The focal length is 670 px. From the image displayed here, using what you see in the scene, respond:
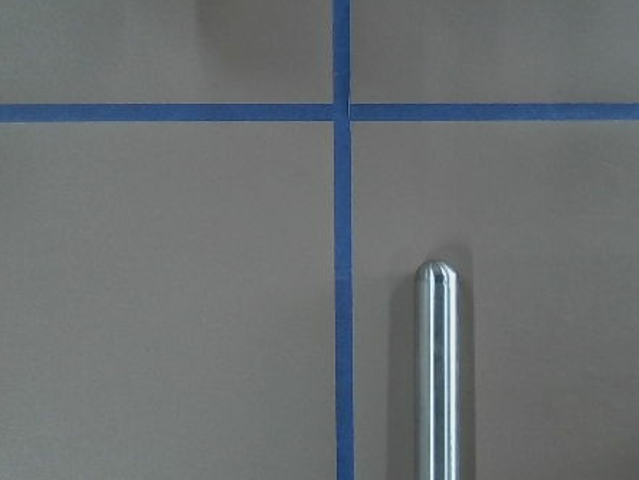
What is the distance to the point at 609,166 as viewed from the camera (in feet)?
1.245

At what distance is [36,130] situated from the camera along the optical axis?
37.8 cm

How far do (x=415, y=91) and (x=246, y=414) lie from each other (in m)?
0.205

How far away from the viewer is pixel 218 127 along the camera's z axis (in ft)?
1.241

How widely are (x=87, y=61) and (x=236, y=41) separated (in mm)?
84

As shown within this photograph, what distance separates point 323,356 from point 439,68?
0.576 ft

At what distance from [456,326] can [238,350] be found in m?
0.123

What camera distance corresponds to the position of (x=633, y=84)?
0.380 m

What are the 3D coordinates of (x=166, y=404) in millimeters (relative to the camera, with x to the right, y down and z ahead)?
(-86, 92, 375)

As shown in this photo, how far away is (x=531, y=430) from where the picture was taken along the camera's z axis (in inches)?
14.83

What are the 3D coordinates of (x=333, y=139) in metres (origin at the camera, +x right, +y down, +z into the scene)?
(0.008, -0.057, 0.379)

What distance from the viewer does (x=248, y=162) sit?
378 mm

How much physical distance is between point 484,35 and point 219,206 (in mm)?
178

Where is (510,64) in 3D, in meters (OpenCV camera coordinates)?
(0.108, -0.100, 0.380)

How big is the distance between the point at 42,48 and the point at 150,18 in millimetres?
62

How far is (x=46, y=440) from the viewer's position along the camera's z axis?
375mm

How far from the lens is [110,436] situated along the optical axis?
14.76 inches

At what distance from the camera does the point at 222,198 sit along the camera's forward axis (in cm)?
37.8
